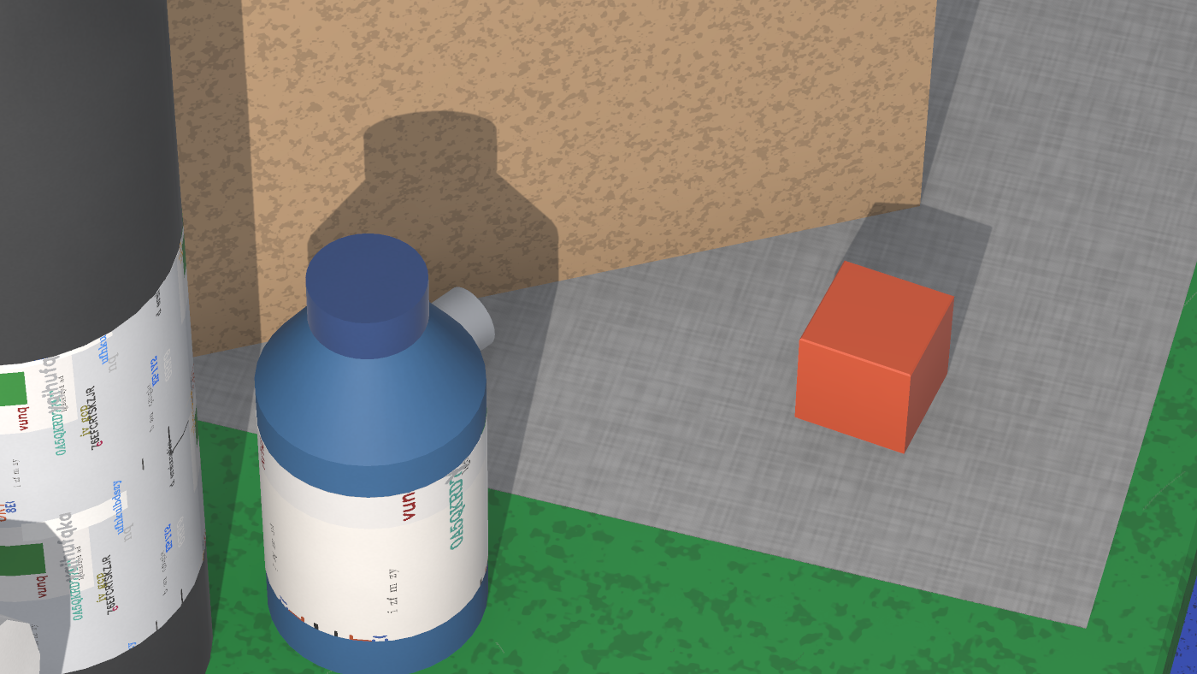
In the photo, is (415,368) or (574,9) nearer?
(415,368)

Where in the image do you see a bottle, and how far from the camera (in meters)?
(373, 466), 1.248 meters

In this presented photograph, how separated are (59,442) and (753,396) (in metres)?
0.25

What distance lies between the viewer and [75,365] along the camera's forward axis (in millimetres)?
1180

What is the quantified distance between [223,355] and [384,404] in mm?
148

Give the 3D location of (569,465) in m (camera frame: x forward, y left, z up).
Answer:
(1.358, 0.008, -0.034)

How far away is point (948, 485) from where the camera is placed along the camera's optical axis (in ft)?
4.44

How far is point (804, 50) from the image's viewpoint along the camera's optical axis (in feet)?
4.48

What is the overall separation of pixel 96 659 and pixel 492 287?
0.19m

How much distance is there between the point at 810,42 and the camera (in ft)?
4.47

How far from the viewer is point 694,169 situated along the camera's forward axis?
1.39 metres

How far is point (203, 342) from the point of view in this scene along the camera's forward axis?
54.32 inches

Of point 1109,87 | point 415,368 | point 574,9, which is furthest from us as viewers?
point 1109,87

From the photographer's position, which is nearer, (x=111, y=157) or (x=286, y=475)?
(x=111, y=157)

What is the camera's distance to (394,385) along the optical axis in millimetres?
1244

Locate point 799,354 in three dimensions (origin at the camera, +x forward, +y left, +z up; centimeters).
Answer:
(135.1, -5.3, -0.5)

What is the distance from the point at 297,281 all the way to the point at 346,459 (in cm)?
13.5

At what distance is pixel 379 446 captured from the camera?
1.25 meters
